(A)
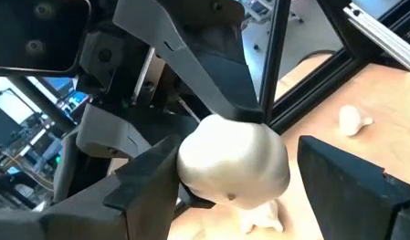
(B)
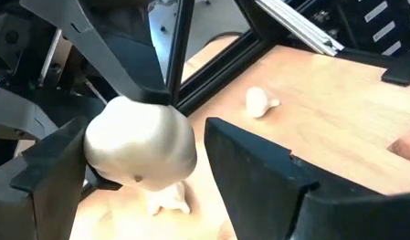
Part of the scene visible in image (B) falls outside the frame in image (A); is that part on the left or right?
Right
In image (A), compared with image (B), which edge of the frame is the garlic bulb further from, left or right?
Left
